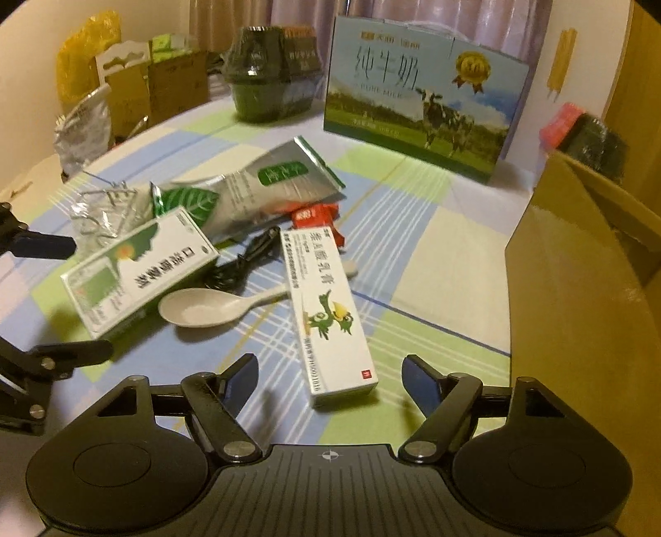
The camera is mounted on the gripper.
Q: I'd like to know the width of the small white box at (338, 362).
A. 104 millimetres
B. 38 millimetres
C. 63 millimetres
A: B.
